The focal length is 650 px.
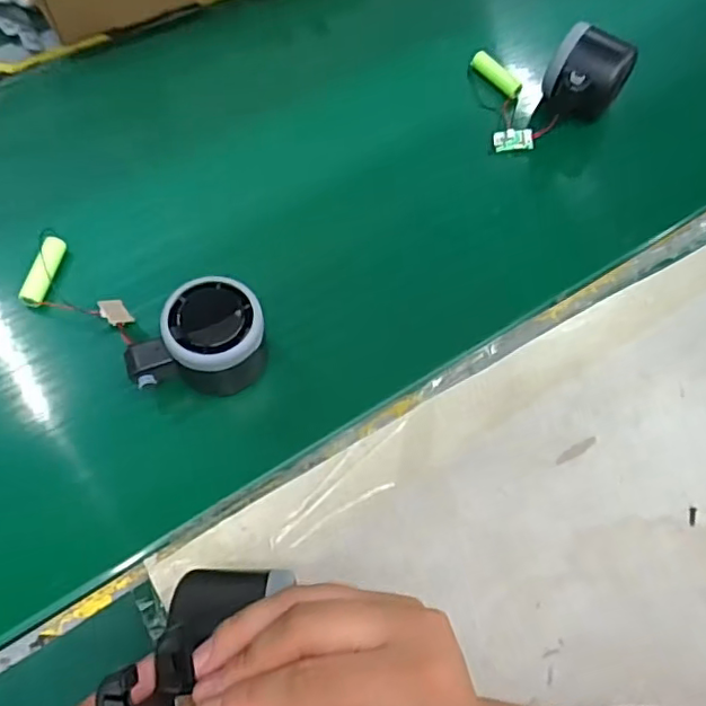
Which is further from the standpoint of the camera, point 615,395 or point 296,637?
point 615,395

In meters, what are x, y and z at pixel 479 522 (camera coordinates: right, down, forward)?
(0.071, 0.095, 0.363)

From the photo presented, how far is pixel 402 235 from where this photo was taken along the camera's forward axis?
50.0 centimetres

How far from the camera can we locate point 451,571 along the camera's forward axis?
1.151 feet

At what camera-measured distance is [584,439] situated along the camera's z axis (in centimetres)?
39.3

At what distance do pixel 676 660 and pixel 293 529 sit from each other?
21.3 cm

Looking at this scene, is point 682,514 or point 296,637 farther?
point 682,514

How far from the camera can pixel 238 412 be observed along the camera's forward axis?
0.45m

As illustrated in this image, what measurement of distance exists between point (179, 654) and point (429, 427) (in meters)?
0.20

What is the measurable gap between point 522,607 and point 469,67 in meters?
0.44

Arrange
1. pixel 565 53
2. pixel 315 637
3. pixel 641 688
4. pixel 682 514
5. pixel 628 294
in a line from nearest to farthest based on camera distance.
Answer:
pixel 315 637
pixel 641 688
pixel 682 514
pixel 628 294
pixel 565 53

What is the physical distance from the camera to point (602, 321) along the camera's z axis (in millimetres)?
431

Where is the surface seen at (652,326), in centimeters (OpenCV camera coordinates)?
(19.9, -1.8, 43.0)

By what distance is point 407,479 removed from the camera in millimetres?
372

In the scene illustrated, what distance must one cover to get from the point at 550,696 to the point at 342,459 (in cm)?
16.3

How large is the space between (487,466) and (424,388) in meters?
0.06

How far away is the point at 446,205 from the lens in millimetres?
504

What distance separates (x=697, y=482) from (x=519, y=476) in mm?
109

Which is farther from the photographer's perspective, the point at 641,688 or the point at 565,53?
the point at 565,53

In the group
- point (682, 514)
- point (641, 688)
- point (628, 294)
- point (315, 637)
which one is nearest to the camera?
point (315, 637)

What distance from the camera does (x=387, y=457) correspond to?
0.38 metres

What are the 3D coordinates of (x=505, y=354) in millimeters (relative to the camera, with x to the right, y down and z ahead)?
(99, 1, 419)

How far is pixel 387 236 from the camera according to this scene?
49.5 cm
